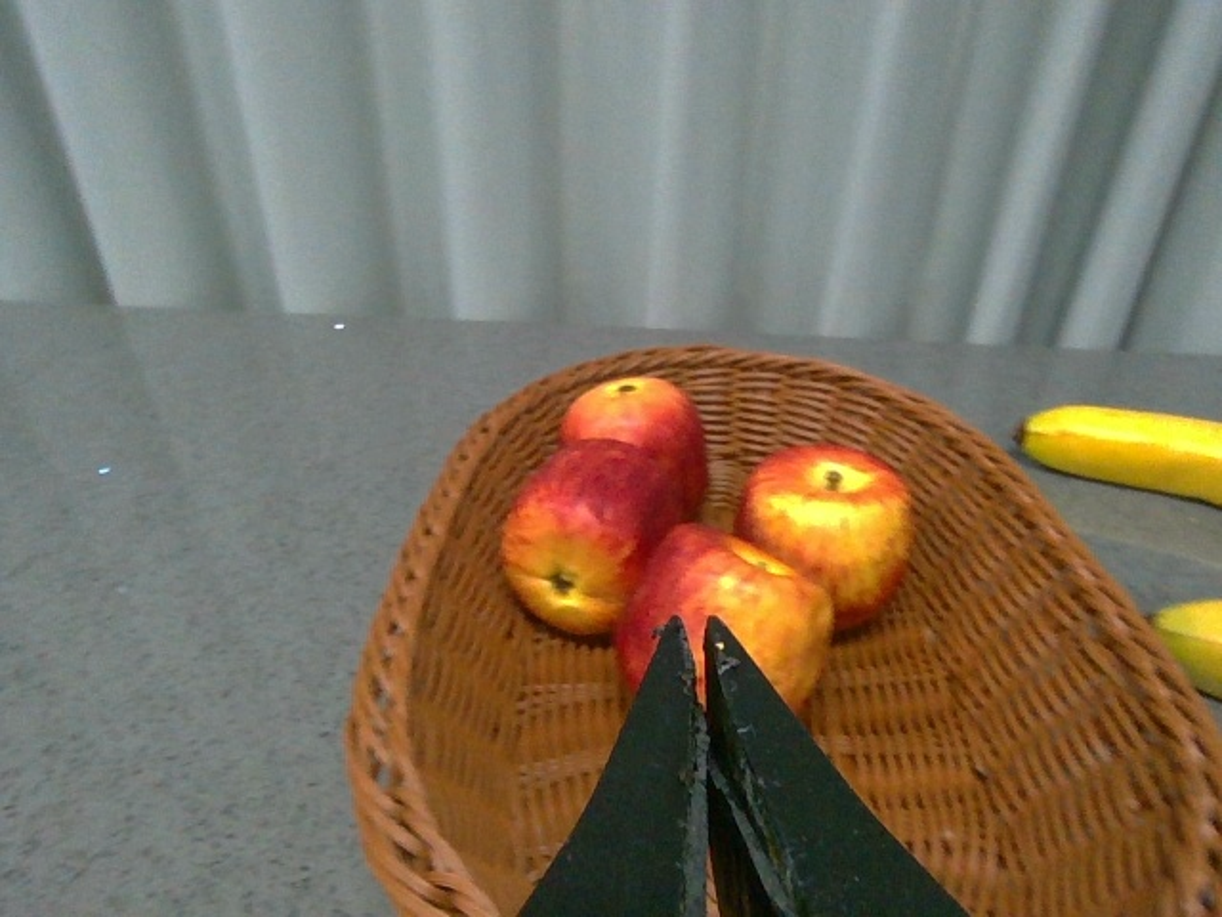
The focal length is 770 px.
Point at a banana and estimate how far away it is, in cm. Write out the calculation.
Position in the image: (1169, 453)
Endpoints: (1115, 481), (1130, 408)
Span in pixels = sqrt((1130 - 1115)^2 + (481 - 408)^2) = 75 px
Physical span: about 4.2 cm
Depth = focal length * physical span / span in pixels = 770 * 4.2 / 75 = 43.1 cm
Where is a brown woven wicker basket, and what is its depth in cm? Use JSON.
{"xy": [1012, 717], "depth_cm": 25.3}
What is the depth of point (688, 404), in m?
0.343
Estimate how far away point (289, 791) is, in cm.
25.4
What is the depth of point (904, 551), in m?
0.284
